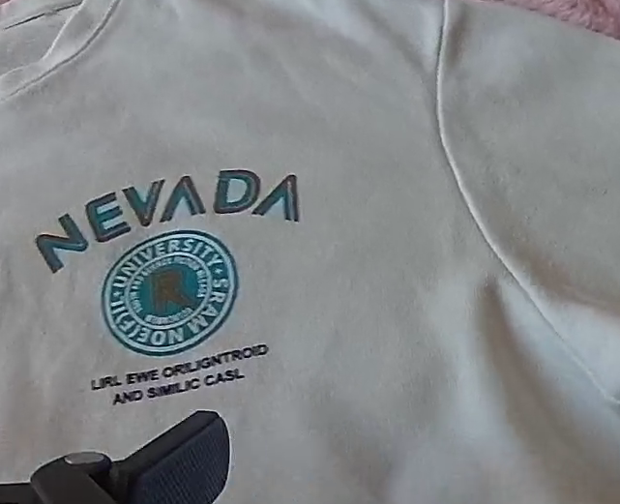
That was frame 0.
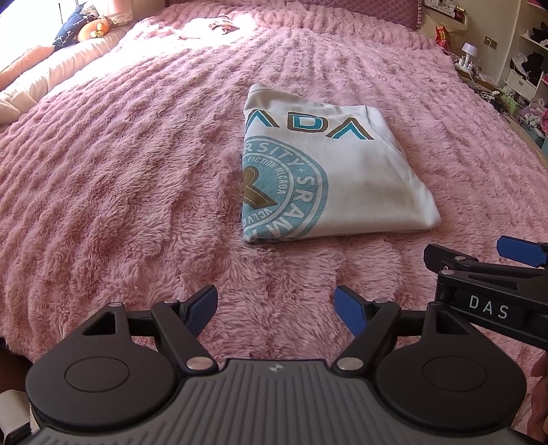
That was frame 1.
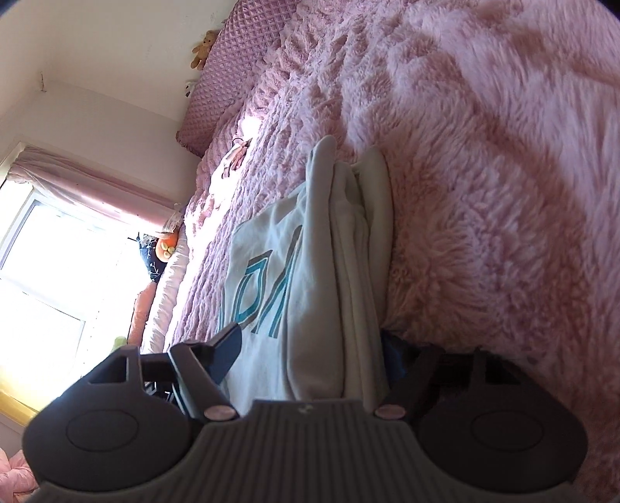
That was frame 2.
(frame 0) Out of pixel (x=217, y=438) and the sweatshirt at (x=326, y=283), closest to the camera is pixel (x=217, y=438).
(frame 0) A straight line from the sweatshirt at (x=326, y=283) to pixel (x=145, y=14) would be 182 mm long.
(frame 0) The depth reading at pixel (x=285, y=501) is 184 mm.
